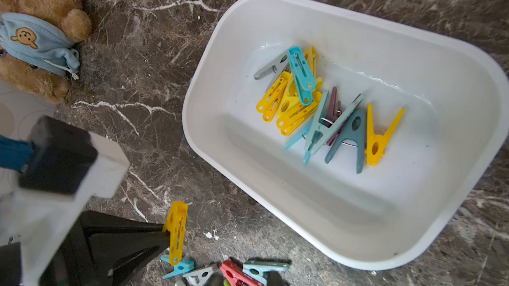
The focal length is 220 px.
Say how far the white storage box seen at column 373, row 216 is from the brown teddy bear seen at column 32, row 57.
Just about 62.1 cm.
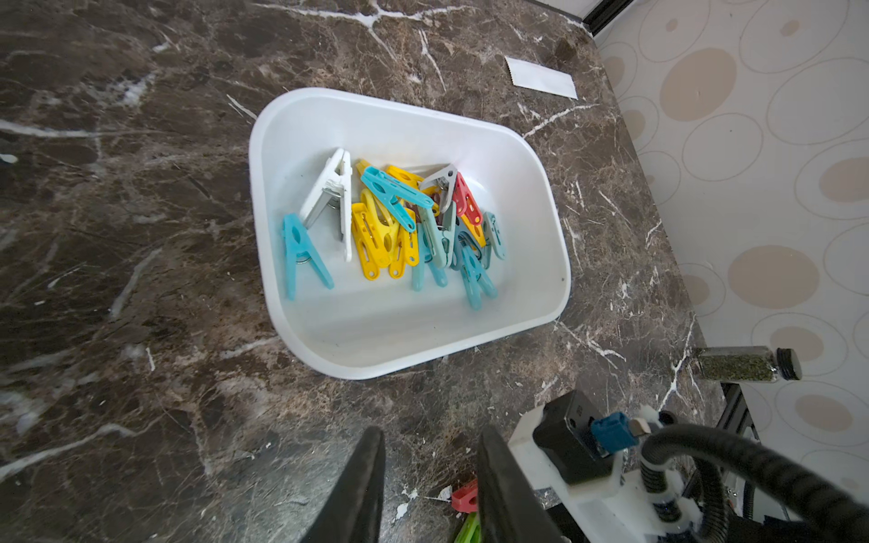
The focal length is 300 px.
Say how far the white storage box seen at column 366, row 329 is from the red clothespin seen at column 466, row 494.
Just about 14.2 cm.
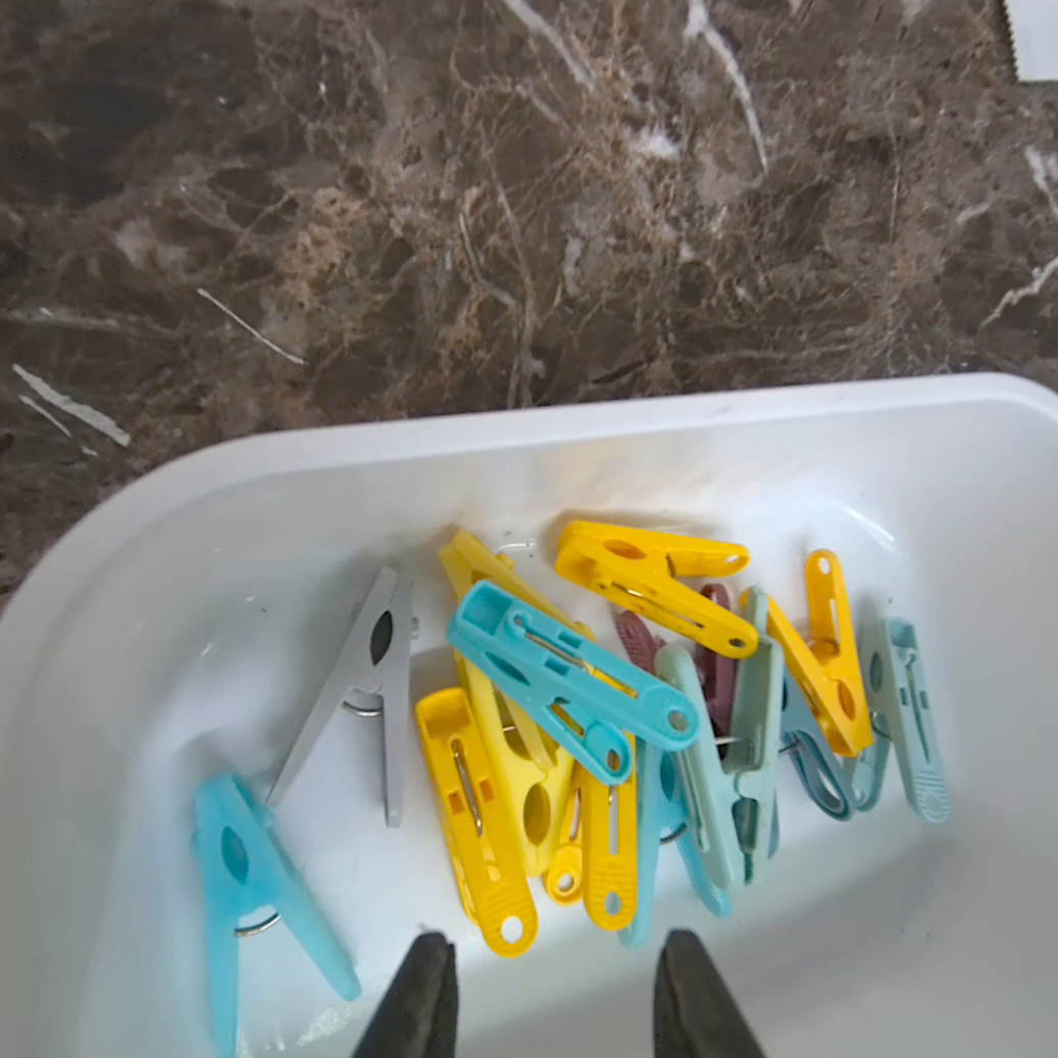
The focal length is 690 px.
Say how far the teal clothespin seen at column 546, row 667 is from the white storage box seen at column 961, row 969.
Just about 15.8 cm.
